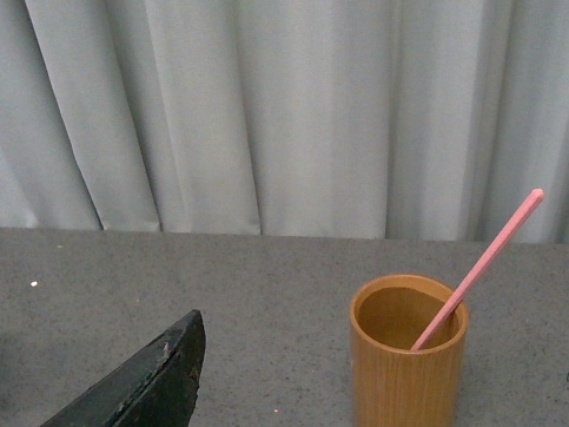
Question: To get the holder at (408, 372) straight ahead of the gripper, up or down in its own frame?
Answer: down

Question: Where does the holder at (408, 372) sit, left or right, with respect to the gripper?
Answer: right

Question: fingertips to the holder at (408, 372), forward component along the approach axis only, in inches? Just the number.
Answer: 5.4

